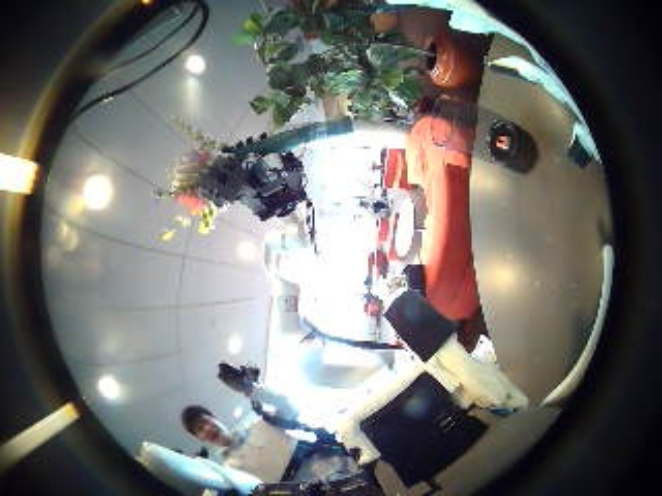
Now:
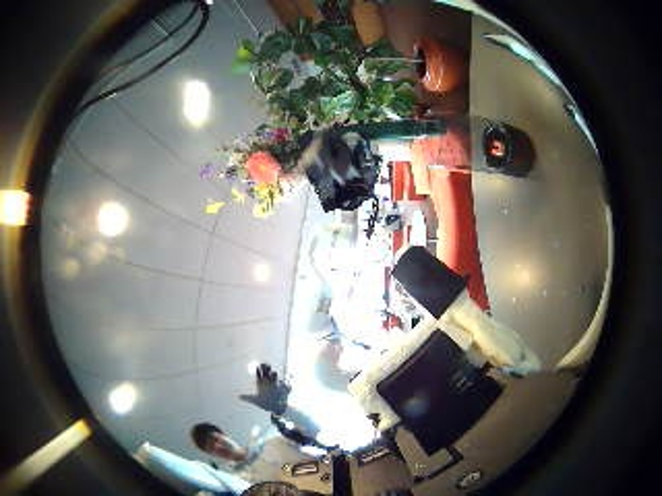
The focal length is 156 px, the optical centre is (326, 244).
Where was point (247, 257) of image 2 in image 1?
[230, 233]
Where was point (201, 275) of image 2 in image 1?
[184, 252]
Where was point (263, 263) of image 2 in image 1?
[246, 240]
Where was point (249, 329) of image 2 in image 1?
[231, 308]
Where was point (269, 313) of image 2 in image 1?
[252, 292]
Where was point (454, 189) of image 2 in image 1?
[448, 179]
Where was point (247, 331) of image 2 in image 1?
[229, 311]
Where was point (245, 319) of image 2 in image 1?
[227, 298]
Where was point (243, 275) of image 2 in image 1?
[226, 253]
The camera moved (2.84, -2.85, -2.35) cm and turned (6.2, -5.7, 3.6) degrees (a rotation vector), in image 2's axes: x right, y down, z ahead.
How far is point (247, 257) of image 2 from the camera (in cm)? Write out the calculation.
Match in image 1: (230, 233)
Lens distortion: too large to triangulate
Depth by eye ~ 226.6 cm
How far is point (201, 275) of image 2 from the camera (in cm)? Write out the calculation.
Match in image 1: (184, 252)
Lens distortion: too large to triangulate
Depth by eye ~ 147.1 cm
